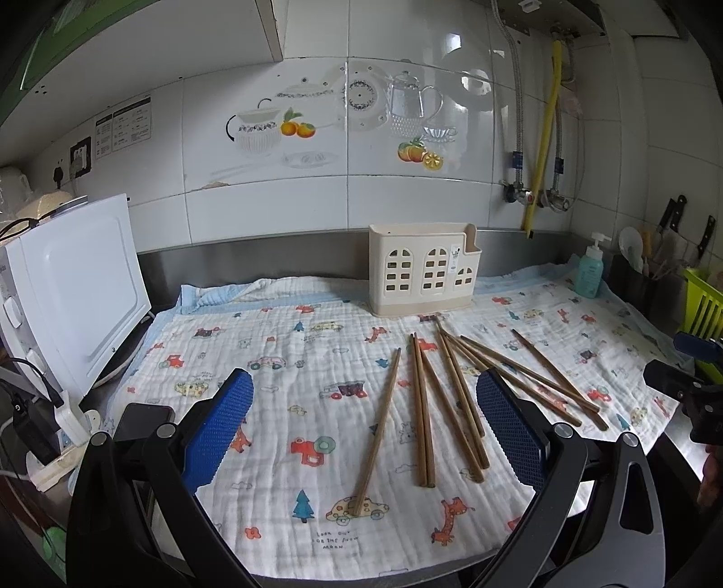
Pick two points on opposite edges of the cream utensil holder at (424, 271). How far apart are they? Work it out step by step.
True size ≈ 15.6 cm
Opposite edges: (423, 224), (424, 313)
Apparent size = √((424 − 423)² + (313 − 224)²) = 89 px
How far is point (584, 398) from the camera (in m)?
0.263
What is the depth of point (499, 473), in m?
0.201
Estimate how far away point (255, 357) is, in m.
0.362
